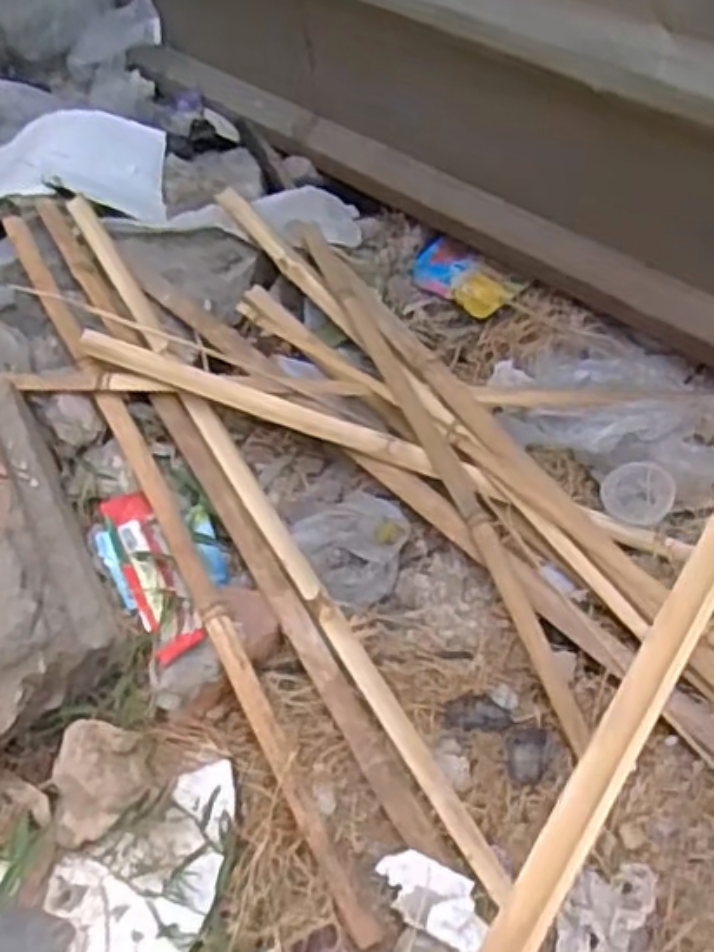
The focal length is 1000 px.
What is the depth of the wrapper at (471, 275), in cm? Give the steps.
Edges: (417, 254), (506, 306)
Real span ≈ 12.6 cm
Span in the image = √((506 − 417)² + (306 − 254)²) = 103 px
Depth = focal length × real span ÷ span in the image = 1000 × 12.6 ÷ 103 = 122.3 cm
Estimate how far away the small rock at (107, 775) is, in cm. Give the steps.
Edges: (92, 718), (92, 842)
Real span ≈ 10.3 cm
Span in the image = 842 − 718 = 124 px
Depth = focal length × real span ÷ span in the image = 1000 × 10.3 ÷ 124 = 83.1 cm
